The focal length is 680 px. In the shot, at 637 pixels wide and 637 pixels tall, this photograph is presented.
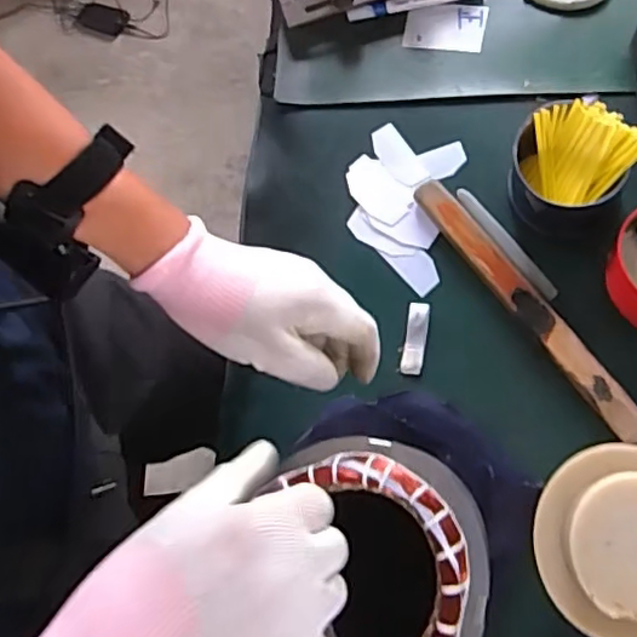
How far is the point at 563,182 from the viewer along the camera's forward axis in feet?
1.847

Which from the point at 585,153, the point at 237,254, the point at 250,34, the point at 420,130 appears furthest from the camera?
the point at 250,34

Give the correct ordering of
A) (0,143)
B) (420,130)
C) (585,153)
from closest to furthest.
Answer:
(0,143)
(585,153)
(420,130)

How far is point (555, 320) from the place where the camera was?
551mm

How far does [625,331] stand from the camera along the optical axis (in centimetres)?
55.2

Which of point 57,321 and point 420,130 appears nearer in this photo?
point 57,321

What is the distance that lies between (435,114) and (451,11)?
12.5 centimetres

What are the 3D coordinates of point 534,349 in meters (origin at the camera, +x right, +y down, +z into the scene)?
(0.185, 0.026, 0.570)

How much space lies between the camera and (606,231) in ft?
1.863

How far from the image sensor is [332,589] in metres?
0.375

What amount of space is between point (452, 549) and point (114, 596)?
164 millimetres

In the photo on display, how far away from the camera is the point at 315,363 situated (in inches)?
17.41

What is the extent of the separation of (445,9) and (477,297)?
31.5cm

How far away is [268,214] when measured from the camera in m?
0.661

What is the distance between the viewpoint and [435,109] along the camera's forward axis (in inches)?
25.46

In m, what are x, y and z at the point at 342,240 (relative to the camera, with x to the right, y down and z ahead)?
(0.024, -0.074, 0.640)

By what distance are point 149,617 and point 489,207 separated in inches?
16.45

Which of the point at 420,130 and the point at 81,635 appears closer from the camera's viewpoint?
the point at 81,635

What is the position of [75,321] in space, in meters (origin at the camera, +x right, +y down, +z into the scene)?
(-0.176, -0.003, 0.567)

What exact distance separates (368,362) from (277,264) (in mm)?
91

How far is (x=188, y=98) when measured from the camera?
5.420ft

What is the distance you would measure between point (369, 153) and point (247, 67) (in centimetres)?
110.8

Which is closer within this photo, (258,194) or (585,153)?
(585,153)
